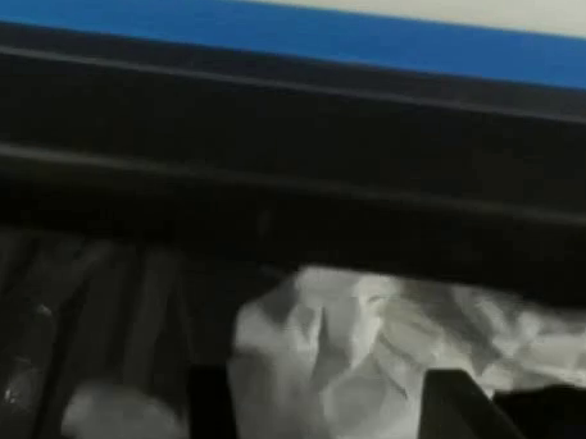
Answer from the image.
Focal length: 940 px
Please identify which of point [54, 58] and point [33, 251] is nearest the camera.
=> Point [54, 58].
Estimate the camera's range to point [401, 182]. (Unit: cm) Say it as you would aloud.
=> Fourteen centimetres.
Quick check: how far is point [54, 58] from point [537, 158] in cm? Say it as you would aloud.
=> Seven centimetres.
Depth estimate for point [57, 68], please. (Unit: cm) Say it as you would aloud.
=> Fourteen centimetres.
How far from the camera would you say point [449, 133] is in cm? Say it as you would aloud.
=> Fourteen centimetres.
